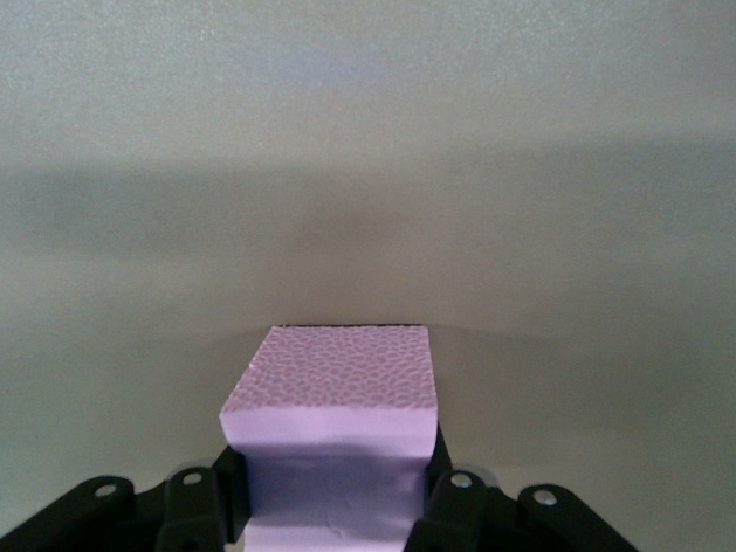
Q1. distance from camera to the pink block near [337, 447]? (in centimetres) Answer in JSON.
A1. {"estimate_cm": 11.9}

Q2. The point at [446, 170] closer than 20 cm to the lens? Answer in JSON.
A2. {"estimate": true}

Q3. depth from camera for the point at [2, 352]
(in centimetres) Answer in JSON.
A3. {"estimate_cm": 18.6}

Q4. In this image, which is closer: the point at [138, 368] or the point at [289, 163]? Answer in JSON.
A4. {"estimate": "point at [289, 163]"}

Q5. How far back from the lens is the point at [610, 138]? (in centimetres) Answer in JSON.
A5. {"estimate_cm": 14.5}

Q6. Depth reading at the point at [136, 331]? (in centimetres) Answer in JSON.
A6. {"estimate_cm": 18.0}

Q7. Give me the direct distance from the point at [73, 80] to the pink block near [337, 447]. (in centimetres) Answer in JSON.
A7. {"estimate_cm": 14.1}

Q8. What distance is the point at [73, 80] from the camera at? (in centimetres) Answer in JSON.
A8. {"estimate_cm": 14.6}

